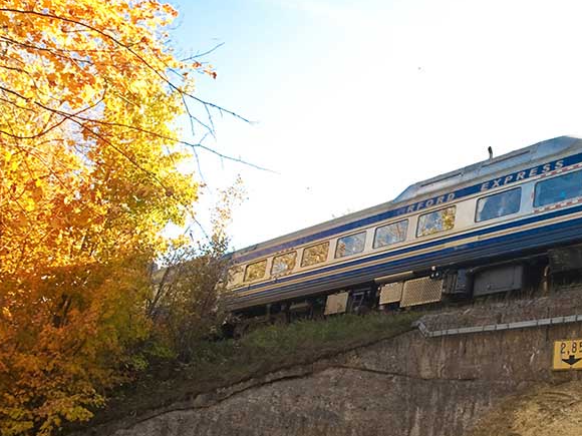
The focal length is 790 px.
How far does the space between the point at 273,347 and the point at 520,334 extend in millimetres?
7002

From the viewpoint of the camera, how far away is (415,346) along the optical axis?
620 inches

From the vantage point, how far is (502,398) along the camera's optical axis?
13971 mm

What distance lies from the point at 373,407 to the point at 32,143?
438 inches

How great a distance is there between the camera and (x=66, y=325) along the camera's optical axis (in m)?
17.4

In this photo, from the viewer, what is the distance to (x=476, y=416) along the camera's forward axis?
47.3ft

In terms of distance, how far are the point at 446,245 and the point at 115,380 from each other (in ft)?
26.8

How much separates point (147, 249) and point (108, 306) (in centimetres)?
167

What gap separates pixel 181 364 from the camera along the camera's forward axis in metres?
20.0

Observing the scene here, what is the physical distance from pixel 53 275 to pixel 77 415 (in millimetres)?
3066

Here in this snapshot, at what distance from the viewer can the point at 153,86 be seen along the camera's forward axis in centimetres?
585

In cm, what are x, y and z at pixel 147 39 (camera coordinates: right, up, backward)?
(-96, 122, -584)

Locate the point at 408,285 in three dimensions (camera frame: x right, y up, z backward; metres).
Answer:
(2.80, -1.60, -18.27)

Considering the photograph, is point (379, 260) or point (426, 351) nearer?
point (426, 351)

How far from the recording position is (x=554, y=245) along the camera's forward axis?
14590 mm

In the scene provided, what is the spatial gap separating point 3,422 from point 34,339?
1931 mm

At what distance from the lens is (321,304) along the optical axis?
23.0 m

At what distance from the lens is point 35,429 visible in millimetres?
18206

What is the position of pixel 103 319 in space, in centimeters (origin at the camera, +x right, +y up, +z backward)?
(-383, -219, -1732)
